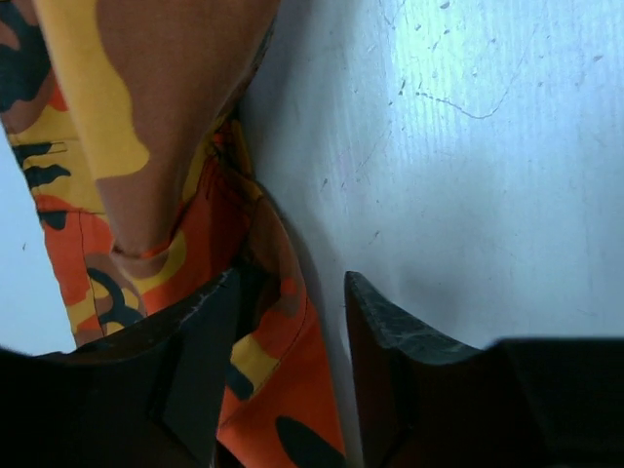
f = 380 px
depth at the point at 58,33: 0.132m
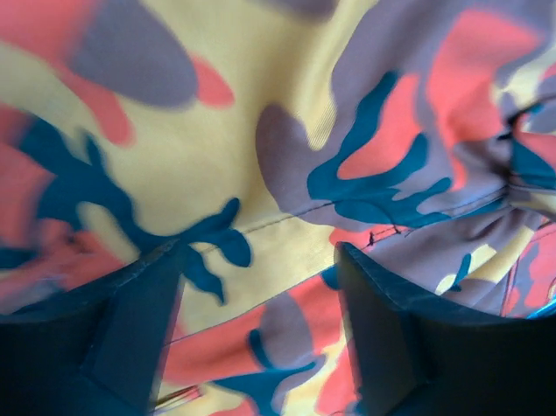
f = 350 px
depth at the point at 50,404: 0.067m
